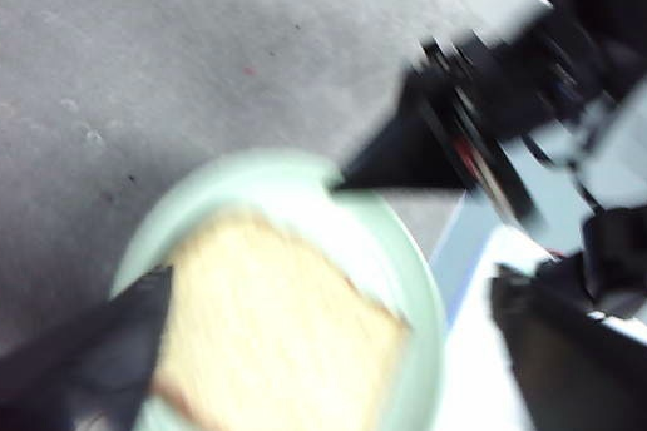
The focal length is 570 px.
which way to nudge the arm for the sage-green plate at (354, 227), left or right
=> Right, no doubt.
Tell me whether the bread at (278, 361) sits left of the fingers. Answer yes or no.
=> yes
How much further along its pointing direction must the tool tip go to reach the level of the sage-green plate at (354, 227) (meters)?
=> Roughly 0.155 m.
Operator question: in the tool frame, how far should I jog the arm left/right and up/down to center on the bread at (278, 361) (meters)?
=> Go 0.020 m left and 0.073 m down.
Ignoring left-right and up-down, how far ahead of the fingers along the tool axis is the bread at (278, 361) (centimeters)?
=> I'd say 6.3 cm.
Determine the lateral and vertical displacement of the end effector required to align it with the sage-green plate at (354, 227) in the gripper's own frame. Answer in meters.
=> Move 0.012 m right and 0.062 m down.
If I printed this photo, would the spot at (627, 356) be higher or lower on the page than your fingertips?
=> The spot at (627, 356) is lower in the photo.
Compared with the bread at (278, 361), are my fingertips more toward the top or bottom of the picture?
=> The fingertips are closer to the top edge than the bread at (278, 361).
